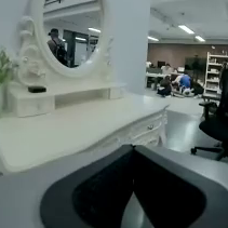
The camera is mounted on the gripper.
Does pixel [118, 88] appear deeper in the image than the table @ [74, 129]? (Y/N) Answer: Y.
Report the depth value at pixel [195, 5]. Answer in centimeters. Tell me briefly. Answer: Measured from the camera, pixel [195, 5] is 284.2 centimeters away.
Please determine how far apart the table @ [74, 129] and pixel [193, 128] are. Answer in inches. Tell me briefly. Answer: A straight line from the table @ [74, 129] to pixel [193, 128] would be 98.7 inches long.
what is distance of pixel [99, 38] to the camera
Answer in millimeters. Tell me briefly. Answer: Looking through the camera, pixel [99, 38] is about 1058 millimeters away.
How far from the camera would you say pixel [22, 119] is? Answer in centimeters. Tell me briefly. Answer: Relative to the camera, pixel [22, 119] sits at a depth of 65.6 centimeters.
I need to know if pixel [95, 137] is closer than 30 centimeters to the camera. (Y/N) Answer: N.
